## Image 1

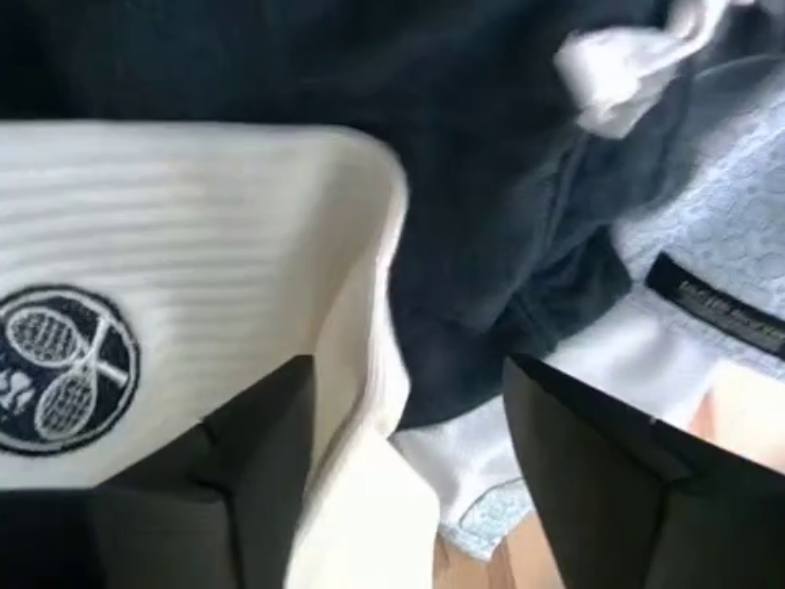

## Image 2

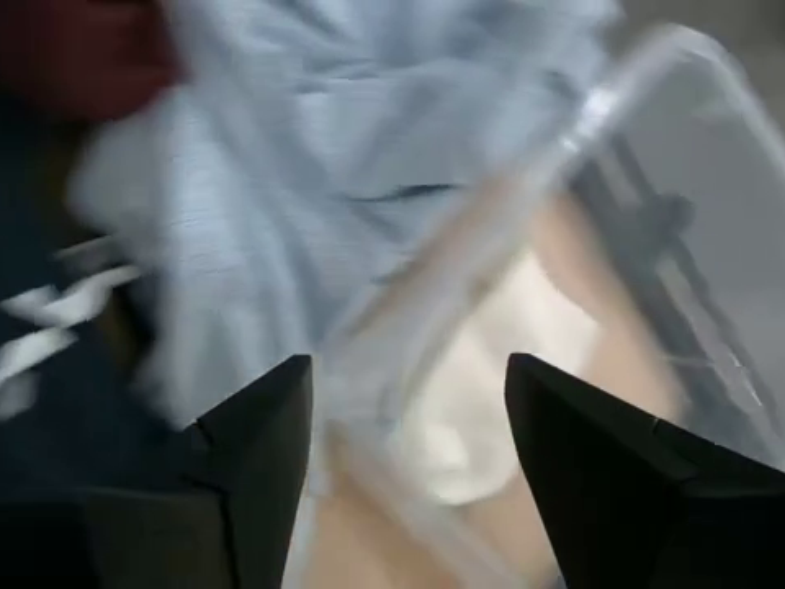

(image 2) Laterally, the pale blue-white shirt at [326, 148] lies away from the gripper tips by 3.2 centimeters left.
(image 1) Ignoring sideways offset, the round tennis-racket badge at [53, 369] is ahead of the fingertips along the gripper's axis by 0.7 centimeters.
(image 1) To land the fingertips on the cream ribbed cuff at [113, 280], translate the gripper 6.7 centimeters left, 1.8 centimeters up and 1.4 centimeters forward.
